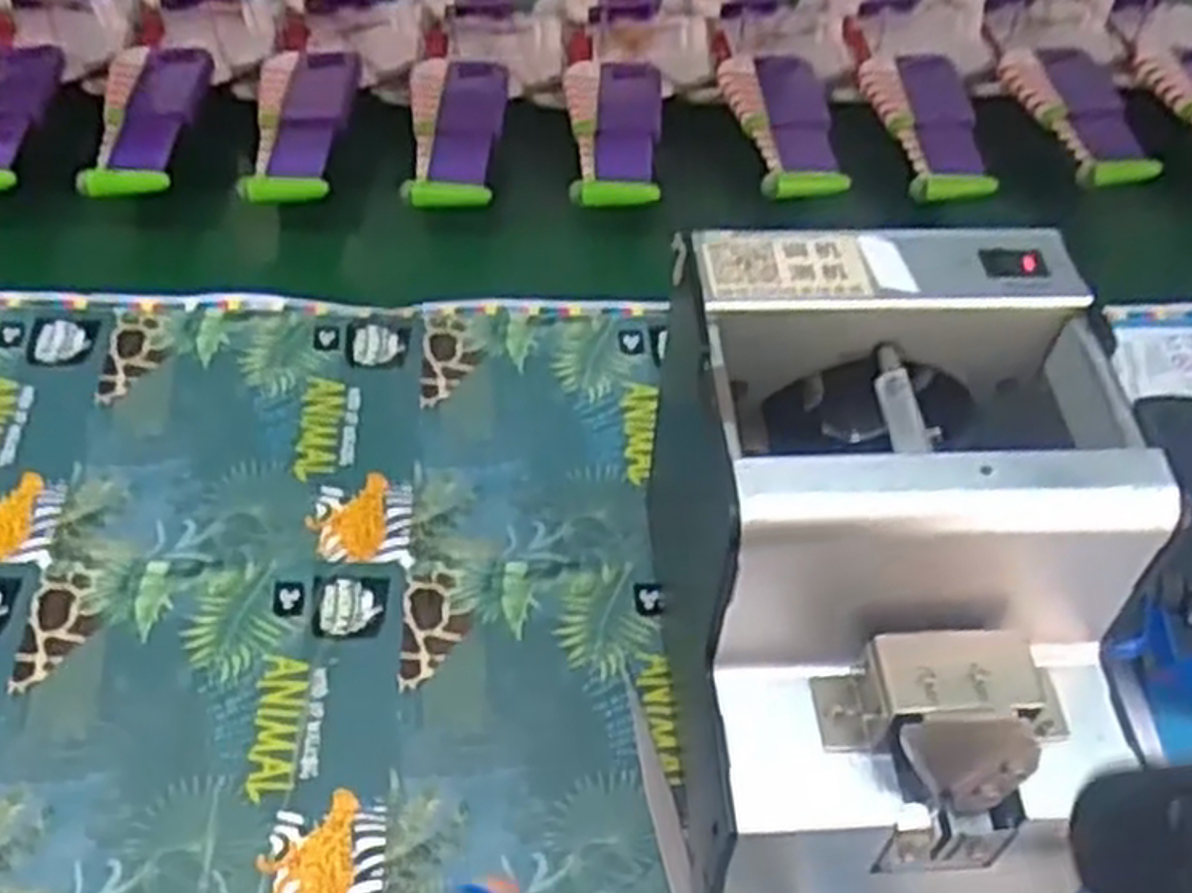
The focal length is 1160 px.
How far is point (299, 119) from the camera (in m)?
0.58
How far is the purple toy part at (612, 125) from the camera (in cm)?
60.2
